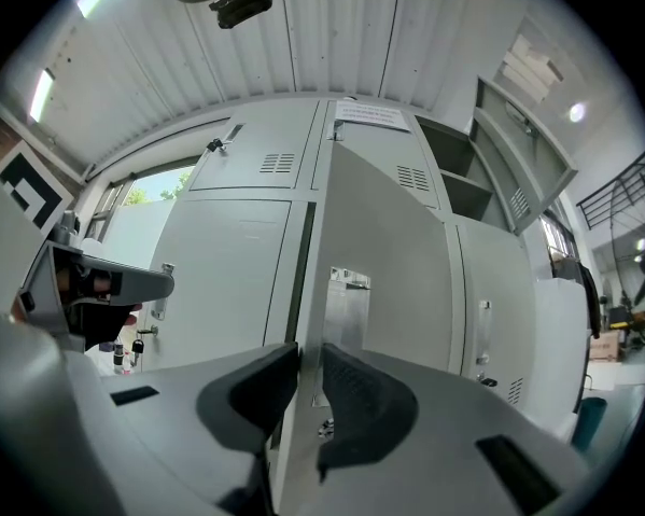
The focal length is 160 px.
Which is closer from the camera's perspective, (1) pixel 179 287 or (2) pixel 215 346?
(2) pixel 215 346

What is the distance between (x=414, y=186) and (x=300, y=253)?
0.27 m

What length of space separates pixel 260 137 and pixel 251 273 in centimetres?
35.8

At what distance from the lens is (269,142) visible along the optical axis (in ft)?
1.11

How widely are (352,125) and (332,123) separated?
0.05m

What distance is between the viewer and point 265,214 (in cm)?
27.1

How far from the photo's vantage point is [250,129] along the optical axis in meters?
0.36

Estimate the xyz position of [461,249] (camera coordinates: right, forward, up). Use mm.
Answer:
(261, 256, 18)

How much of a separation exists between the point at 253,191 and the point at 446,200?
0.40 meters

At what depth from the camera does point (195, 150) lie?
4.274 ft

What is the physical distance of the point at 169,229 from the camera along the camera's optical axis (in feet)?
0.86

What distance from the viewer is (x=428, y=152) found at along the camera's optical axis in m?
0.34

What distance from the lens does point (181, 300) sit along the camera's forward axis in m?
0.22

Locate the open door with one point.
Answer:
[387,267]

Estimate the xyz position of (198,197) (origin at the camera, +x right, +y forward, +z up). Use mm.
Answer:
(-266, 287, 134)

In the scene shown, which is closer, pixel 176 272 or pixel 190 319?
pixel 190 319

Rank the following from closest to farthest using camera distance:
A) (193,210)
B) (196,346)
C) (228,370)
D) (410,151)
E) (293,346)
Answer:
(228,370)
(293,346)
(196,346)
(193,210)
(410,151)

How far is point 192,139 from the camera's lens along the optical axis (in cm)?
116.8
